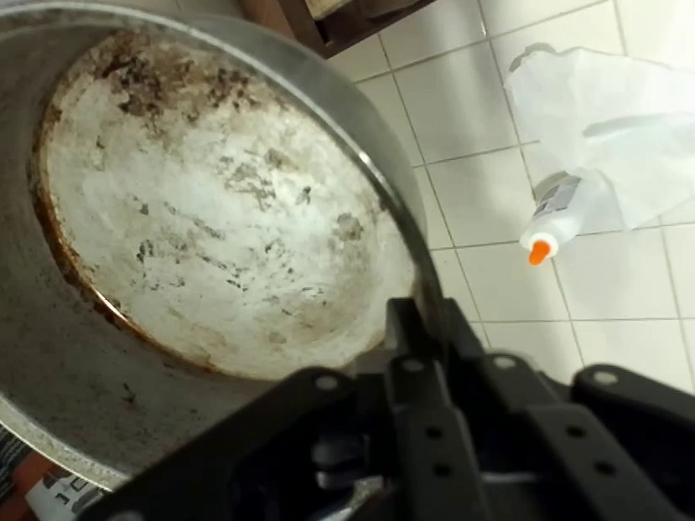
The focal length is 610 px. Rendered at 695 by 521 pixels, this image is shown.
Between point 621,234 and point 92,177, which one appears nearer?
point 92,177

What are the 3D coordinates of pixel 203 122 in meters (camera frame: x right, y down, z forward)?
(-0.044, -0.042, 0.184)

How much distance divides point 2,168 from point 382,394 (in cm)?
14.5

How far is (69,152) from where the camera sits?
19.7 cm

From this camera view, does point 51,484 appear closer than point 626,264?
Yes

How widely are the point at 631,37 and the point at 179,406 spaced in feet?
1.658

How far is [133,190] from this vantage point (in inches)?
8.01

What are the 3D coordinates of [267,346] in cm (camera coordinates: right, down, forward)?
(-2.9, 3.1, 22.2)

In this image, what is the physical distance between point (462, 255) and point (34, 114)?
614mm

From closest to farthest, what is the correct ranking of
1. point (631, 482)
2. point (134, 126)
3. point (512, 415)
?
point (631, 482), point (512, 415), point (134, 126)

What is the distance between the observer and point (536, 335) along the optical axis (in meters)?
0.765

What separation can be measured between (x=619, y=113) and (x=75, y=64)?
20.33 inches

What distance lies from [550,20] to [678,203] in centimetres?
21.0

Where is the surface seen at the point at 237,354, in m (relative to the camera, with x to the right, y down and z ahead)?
(-0.041, 0.035, 0.227)

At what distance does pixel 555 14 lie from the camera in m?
0.560

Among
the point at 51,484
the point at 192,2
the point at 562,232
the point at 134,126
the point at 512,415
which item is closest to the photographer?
the point at 512,415

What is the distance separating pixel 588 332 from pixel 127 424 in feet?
2.049

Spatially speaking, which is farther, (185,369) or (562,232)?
(562,232)

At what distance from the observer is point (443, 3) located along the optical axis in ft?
1.966

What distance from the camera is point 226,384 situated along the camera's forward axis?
22.9 centimetres

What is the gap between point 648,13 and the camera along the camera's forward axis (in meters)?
0.528

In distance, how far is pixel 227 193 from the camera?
0.644 ft

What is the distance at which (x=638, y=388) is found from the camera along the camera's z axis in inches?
4.73
